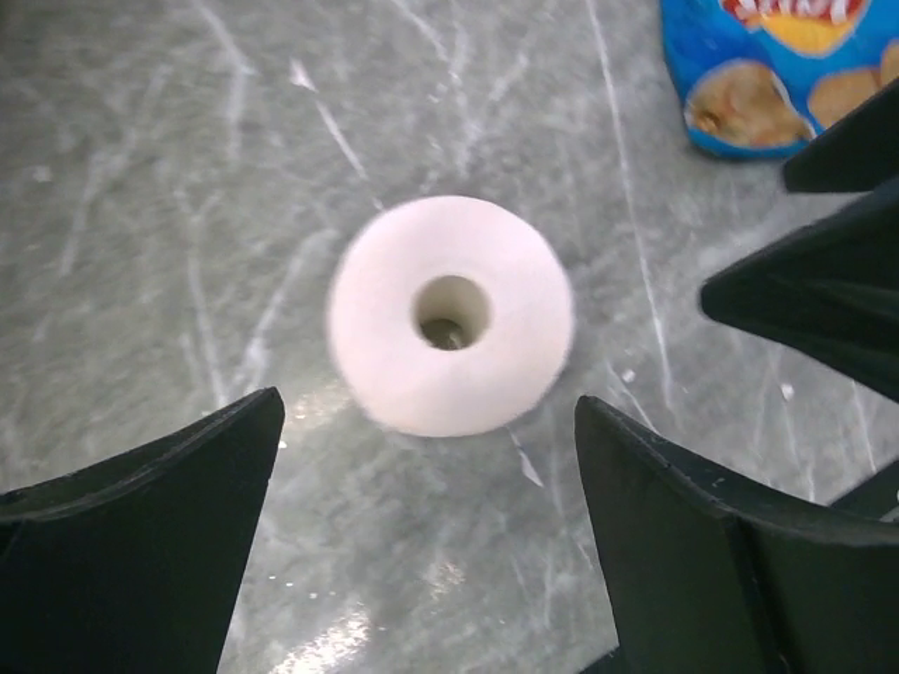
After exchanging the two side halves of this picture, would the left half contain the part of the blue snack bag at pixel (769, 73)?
Yes

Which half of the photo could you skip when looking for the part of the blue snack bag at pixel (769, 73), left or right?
Left

